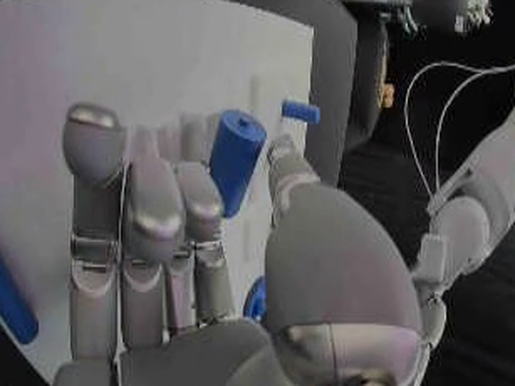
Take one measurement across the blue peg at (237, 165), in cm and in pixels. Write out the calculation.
True size ≈ 3.2 cm
Edges: (211, 158), (254, 170)
Size in pixels = √((254 − 211)² + (170 − 158)²) = 45 px
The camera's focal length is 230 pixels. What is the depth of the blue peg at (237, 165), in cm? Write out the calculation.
Depth = focal length × true size ÷ size in pixels = 230 × 3.2 ÷ 45 = 16.4 cm
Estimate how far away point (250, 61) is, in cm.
19.4
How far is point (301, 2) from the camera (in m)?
0.249
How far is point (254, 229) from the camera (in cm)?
26.9
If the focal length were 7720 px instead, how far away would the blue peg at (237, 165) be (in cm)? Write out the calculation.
Depth = focal length × true size ÷ size in pixels = 7720 × 3.2 ÷ 45 = 549.0 cm
